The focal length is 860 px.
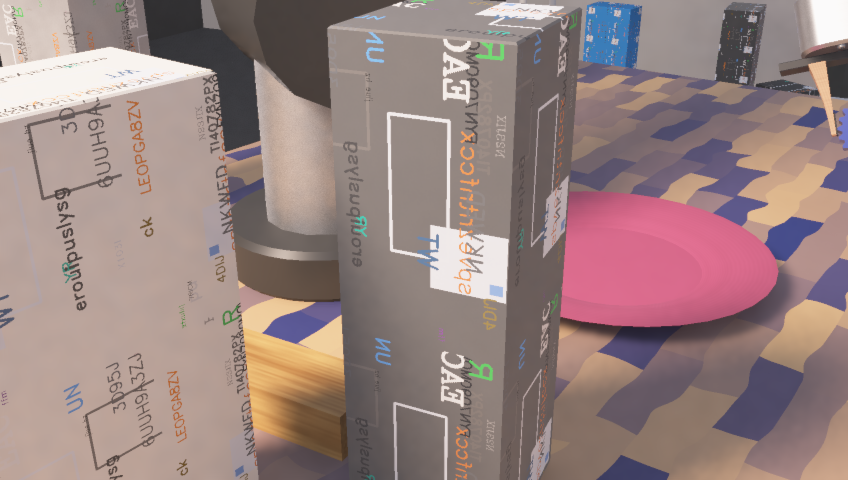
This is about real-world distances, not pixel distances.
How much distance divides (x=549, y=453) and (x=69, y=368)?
0.722ft

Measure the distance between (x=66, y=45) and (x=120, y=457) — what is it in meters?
0.357

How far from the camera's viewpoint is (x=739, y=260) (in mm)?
571

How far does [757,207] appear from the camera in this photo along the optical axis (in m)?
0.685

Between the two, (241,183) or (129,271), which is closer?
(129,271)

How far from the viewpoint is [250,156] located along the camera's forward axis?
802mm

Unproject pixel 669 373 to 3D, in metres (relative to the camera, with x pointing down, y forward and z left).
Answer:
(0.073, 0.469, -0.133)

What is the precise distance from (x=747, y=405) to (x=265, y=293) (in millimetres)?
292

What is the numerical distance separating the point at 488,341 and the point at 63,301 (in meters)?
0.140

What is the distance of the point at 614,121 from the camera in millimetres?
901

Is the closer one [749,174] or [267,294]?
[267,294]

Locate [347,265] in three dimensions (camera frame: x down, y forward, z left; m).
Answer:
(0.009, 0.318, 0.028)

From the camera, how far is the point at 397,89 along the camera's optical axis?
28.2cm

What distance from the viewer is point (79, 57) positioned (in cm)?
30.0

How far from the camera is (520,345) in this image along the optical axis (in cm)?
32.0

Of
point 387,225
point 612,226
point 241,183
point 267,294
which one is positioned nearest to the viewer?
point 387,225

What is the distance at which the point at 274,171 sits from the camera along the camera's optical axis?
548 millimetres
